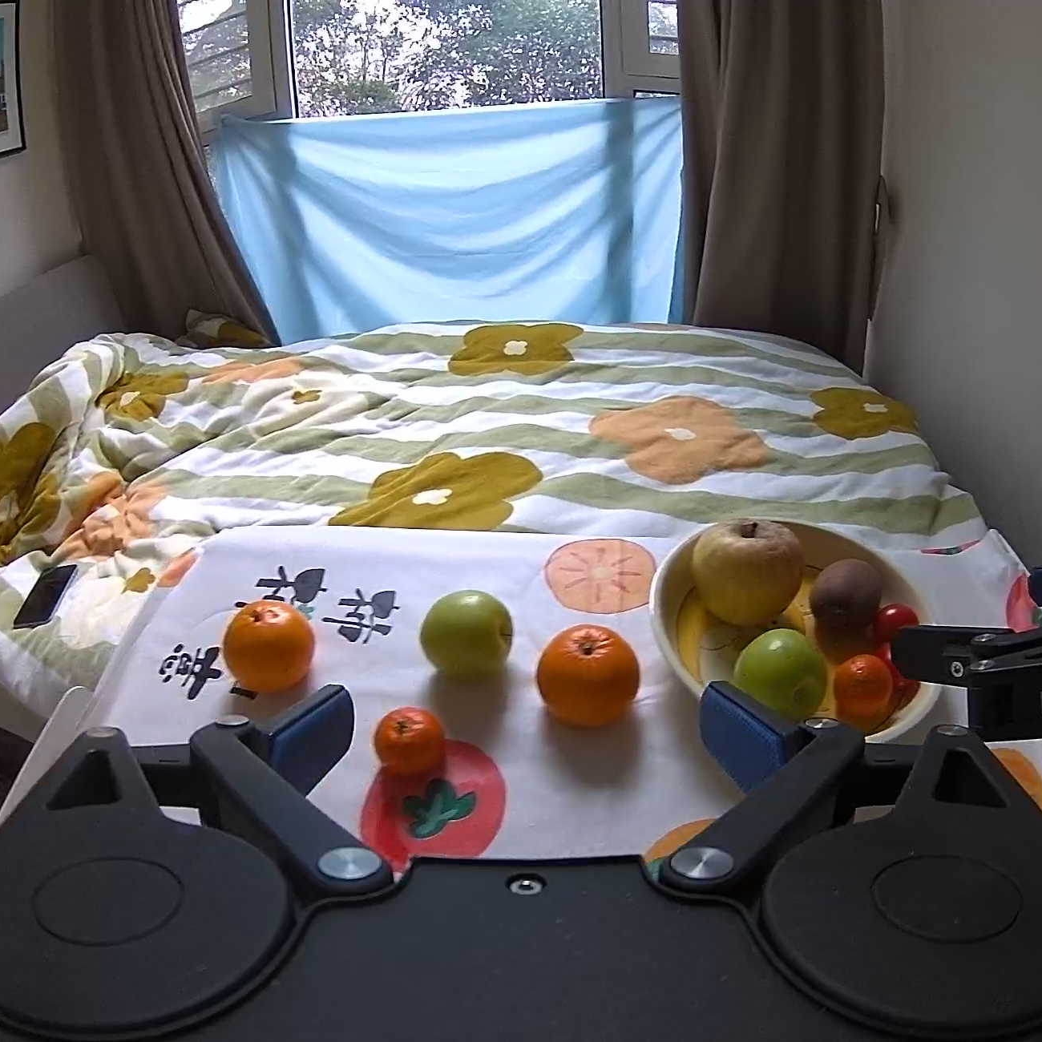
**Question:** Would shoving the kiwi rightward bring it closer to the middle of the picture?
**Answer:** no

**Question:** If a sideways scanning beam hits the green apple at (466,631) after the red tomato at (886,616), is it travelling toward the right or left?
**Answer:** left

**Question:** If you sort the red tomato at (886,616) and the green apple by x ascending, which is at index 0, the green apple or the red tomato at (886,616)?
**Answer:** the green apple

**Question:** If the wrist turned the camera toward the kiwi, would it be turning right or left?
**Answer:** right

